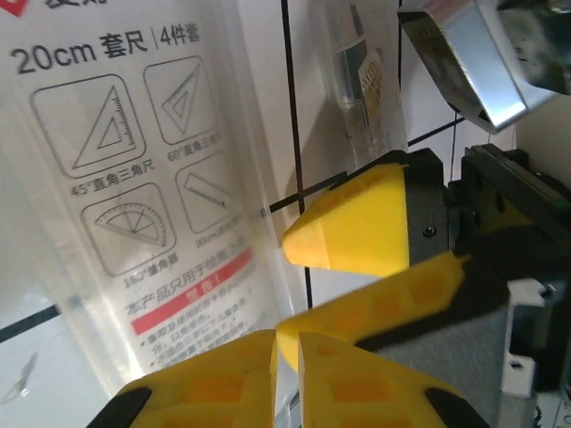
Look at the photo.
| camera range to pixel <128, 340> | 12.6cm |
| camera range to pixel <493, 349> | 8.9cm |
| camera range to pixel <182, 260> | 13.2cm |
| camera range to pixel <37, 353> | 11.1cm |
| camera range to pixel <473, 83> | 9.9cm |
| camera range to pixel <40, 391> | 11.4cm |
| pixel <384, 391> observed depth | 7.0cm |
